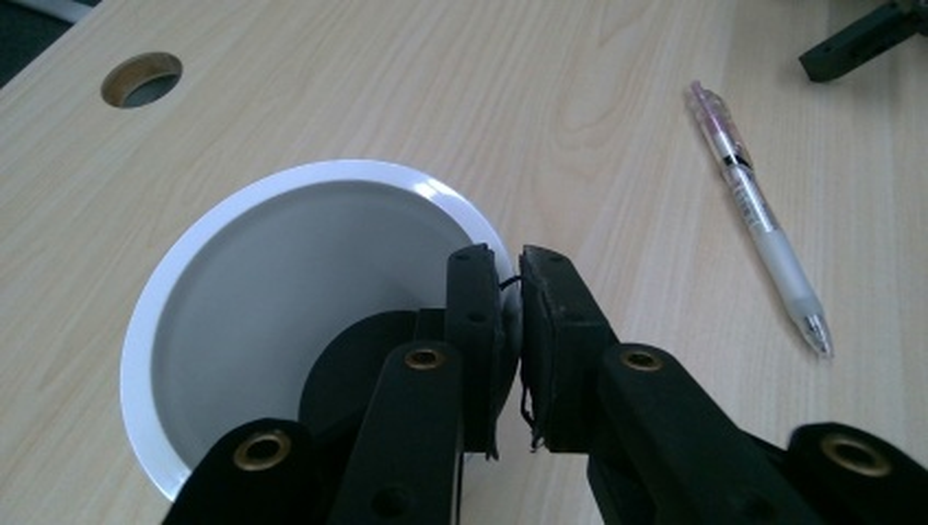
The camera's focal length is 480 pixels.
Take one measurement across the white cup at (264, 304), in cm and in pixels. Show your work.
Real size ≈ 7.1 cm
Endpoints: (120, 400), (445, 186)
Size in the image = √((445 - 120)² + (400 - 186)²) = 389 px
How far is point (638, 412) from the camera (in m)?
0.061
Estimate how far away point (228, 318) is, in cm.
10.9
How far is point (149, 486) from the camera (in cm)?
17.6
